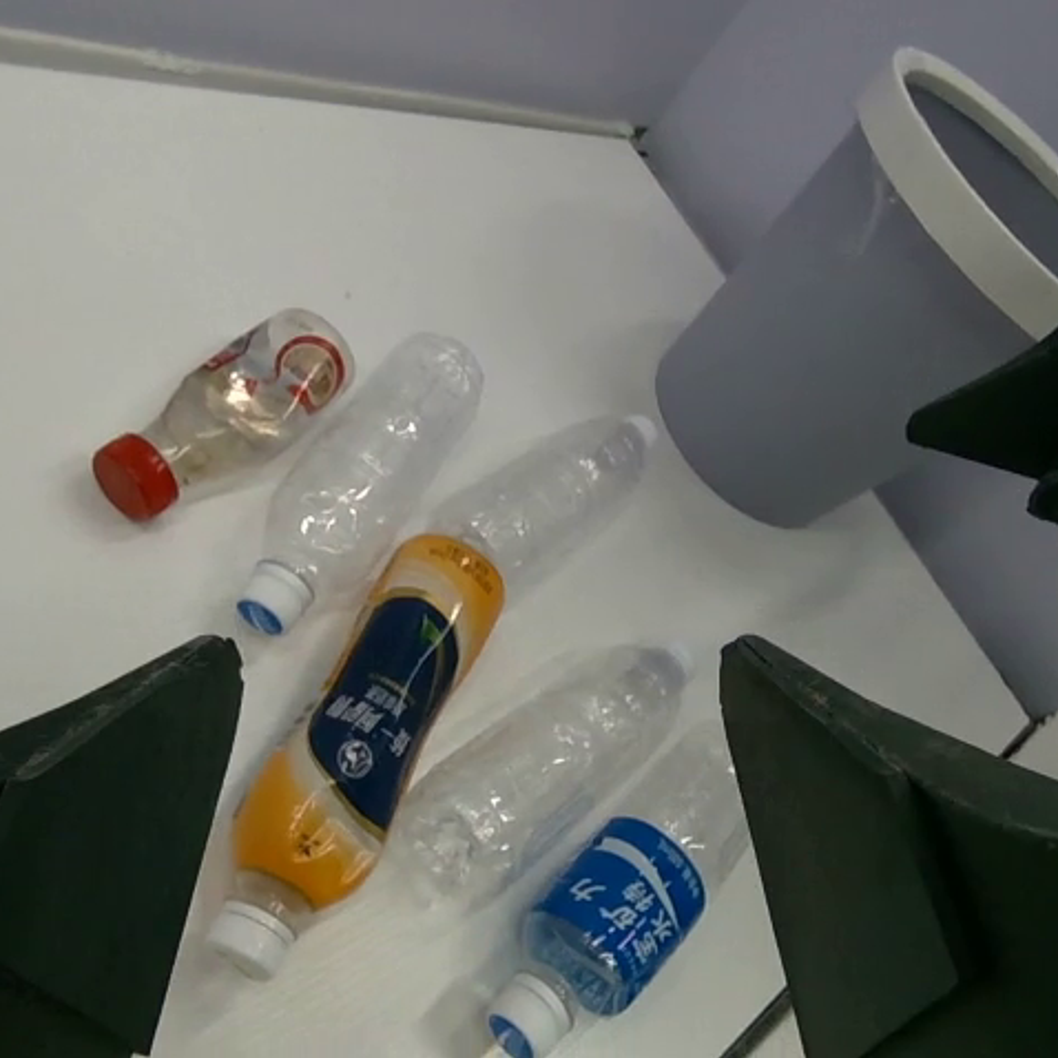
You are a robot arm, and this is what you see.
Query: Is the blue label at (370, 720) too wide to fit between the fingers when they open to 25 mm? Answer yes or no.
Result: Yes.
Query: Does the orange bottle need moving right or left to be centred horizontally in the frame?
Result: Right.
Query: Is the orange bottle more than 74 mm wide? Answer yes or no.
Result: No.
